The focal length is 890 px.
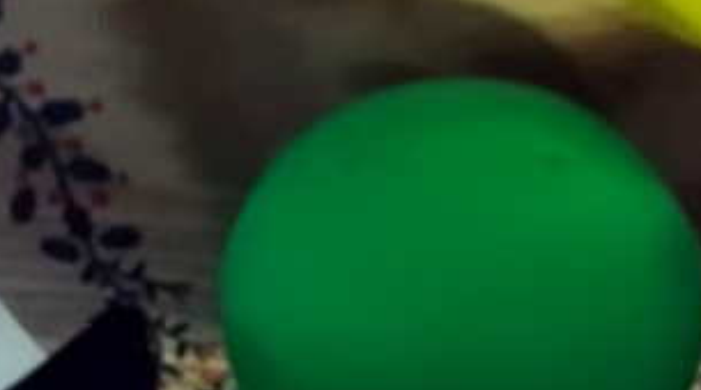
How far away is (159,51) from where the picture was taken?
0.150 meters

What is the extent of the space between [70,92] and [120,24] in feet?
0.056

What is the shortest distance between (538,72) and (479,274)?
0.046m

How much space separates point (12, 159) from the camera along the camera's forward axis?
0.161 meters

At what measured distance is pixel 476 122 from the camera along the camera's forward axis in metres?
0.111

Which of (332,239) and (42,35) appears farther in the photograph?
(42,35)

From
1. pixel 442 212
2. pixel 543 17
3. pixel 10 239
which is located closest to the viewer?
pixel 442 212

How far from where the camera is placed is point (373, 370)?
0.117 m

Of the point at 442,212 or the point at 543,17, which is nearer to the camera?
the point at 442,212

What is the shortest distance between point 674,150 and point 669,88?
0.012 meters

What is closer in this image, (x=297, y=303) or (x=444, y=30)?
(x=297, y=303)

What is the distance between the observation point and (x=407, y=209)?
112mm

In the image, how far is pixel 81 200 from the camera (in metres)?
0.165

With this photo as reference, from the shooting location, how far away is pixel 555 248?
111 mm

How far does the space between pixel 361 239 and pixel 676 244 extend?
0.042 meters

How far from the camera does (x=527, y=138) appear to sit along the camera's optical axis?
0.362 feet

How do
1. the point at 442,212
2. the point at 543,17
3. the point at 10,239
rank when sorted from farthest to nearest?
the point at 10,239 > the point at 543,17 > the point at 442,212

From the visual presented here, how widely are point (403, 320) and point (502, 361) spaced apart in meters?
0.014

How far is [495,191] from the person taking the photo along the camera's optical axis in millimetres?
110

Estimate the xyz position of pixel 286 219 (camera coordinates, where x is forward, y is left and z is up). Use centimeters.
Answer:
(11.6, 0.8, -0.3)

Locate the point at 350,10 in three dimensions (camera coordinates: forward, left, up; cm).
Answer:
(14.1, 0.0, 3.0)

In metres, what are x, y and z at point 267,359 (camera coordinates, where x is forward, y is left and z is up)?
(0.120, 0.011, -0.022)
